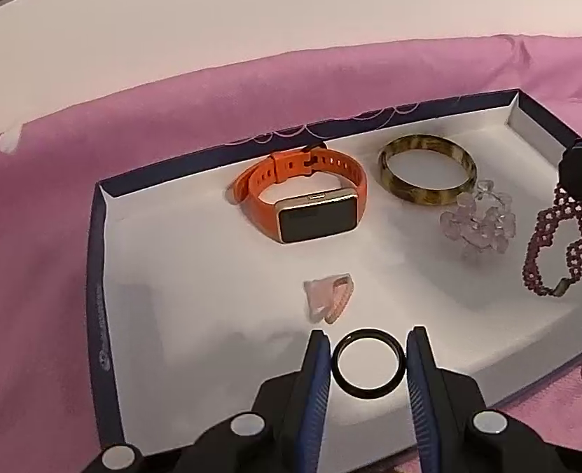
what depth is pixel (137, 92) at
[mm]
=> approx. 285 mm
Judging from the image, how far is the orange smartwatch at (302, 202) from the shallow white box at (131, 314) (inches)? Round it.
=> approx. 4 in
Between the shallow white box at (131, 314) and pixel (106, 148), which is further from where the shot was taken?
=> pixel (106, 148)
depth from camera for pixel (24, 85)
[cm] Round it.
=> approx. 26 cm
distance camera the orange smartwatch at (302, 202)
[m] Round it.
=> approx. 0.21 m
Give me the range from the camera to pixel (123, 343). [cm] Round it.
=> approx. 19 cm
